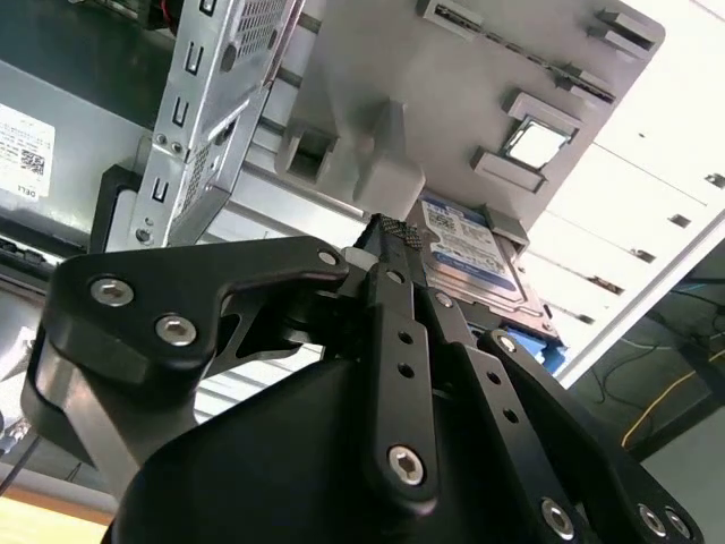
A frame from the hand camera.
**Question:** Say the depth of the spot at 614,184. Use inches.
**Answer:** around 14.4 in

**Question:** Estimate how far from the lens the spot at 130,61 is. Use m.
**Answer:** around 0.246 m

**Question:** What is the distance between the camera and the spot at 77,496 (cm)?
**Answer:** around 154.0 cm

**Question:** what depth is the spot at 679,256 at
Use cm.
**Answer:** around 39.8 cm

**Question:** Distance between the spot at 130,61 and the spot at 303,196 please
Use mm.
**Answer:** around 167 mm

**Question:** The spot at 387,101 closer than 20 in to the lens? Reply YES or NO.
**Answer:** YES

